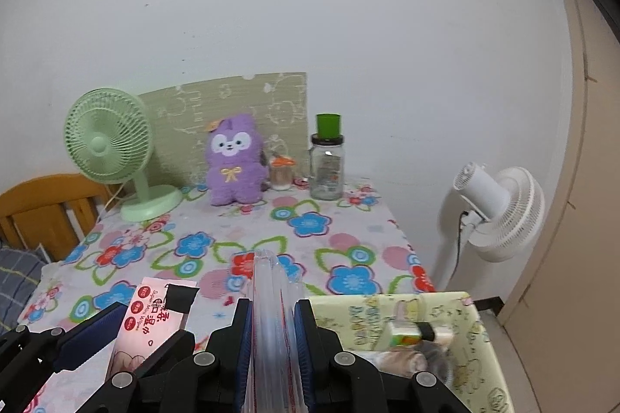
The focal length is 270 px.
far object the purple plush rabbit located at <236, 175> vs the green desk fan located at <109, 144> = purple plush rabbit
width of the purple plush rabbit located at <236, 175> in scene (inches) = 4.9
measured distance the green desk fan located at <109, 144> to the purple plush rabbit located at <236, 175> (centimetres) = 28.4
